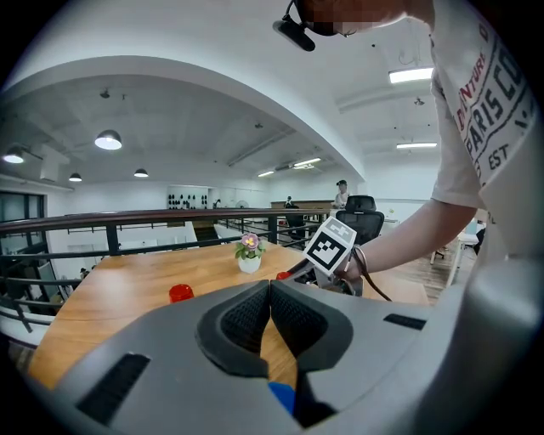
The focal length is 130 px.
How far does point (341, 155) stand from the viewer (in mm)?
2184

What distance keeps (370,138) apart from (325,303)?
4.905 metres

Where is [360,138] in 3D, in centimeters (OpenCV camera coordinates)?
(279.6, -247.3, 307.2)

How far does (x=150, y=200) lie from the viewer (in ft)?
13.204

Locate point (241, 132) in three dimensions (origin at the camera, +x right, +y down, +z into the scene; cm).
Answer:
(-80.9, -250.0, 325.9)

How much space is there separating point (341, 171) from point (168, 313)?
5.439 m

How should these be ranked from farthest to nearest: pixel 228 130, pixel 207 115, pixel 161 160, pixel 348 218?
pixel 161 160 → pixel 228 130 → pixel 207 115 → pixel 348 218

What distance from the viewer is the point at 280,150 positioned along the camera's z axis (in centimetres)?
423.5

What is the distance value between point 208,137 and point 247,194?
8.392 ft

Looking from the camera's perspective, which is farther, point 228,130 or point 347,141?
point 228,130

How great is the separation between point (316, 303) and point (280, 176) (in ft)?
18.674

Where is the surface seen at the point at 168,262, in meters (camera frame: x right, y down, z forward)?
(-0.450, 0.196, 0.468)

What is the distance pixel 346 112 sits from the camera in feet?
7.277

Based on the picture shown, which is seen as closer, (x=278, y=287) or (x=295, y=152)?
(x=278, y=287)

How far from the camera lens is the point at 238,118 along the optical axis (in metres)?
2.675

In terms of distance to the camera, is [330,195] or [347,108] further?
[330,195]

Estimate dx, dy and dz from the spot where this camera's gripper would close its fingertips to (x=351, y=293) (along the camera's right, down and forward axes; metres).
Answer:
(0.157, 0.099, 0.101)

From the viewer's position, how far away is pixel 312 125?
147.5 cm

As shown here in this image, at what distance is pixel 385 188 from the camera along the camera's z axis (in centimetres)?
351.1

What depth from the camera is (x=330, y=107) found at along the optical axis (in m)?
1.984

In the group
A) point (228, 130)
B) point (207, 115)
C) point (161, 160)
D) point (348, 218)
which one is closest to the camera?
point (348, 218)

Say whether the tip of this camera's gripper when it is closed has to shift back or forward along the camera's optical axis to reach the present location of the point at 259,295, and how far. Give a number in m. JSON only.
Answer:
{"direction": "back", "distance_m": 0.021}

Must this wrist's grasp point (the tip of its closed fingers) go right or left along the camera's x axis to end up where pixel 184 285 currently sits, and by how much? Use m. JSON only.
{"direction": "left", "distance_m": 0.197}

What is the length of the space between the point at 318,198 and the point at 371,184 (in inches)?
81.34

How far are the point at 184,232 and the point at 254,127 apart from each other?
443.0 cm

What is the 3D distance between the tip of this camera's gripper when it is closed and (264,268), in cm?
42.6

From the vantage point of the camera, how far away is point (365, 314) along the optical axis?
0.047m
